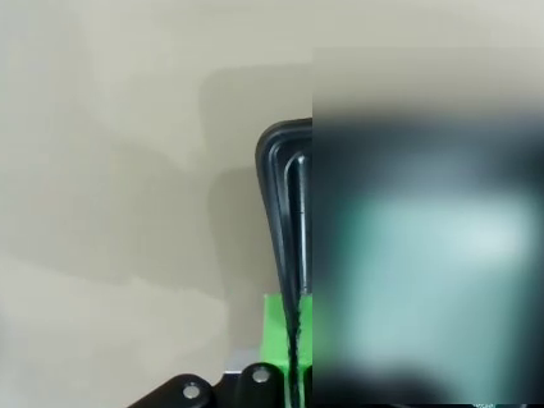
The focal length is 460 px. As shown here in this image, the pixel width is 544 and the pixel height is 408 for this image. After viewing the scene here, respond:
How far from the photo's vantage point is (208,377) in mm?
189

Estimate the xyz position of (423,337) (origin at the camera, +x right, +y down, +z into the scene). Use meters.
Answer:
(0.031, 0.028, 0.090)

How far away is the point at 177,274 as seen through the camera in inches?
6.79

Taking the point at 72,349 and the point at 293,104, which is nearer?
the point at 293,104

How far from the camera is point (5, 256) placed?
0.169m

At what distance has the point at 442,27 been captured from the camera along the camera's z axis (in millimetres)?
145

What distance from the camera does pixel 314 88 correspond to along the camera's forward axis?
0.151m

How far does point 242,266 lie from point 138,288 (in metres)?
0.042

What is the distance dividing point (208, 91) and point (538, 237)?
0.364 feet

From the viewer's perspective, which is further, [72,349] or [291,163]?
[72,349]

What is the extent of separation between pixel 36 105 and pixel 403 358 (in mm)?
145

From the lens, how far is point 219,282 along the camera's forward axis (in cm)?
17.4

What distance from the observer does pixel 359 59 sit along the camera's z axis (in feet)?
0.487

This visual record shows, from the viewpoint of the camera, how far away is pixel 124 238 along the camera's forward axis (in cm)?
16.7

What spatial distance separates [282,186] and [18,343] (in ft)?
0.488

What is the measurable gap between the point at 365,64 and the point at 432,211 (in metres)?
0.077

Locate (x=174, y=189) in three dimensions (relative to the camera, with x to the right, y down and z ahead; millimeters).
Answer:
(-35, -5, 162)

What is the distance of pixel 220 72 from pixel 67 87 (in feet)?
0.182

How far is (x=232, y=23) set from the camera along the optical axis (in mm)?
144

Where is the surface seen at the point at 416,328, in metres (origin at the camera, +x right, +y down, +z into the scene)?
(0.029, 0.026, 0.090)

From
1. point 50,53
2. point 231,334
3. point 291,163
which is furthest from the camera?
point 231,334

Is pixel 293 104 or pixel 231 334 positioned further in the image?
pixel 231 334

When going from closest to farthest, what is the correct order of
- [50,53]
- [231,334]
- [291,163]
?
[291,163], [50,53], [231,334]
